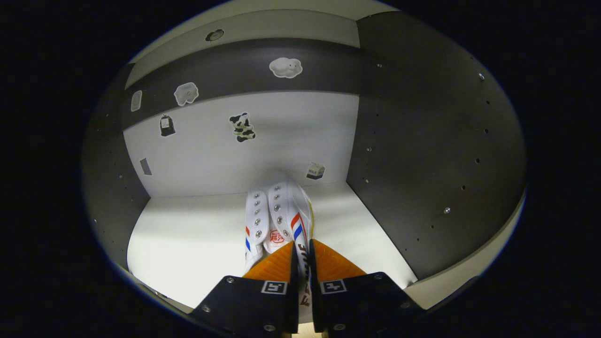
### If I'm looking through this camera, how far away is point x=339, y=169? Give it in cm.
31.0

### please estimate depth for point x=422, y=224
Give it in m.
0.121

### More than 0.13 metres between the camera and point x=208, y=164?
yes

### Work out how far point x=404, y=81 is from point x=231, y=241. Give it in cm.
34.4

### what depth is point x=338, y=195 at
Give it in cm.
29.0

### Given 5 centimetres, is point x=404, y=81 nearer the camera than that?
no

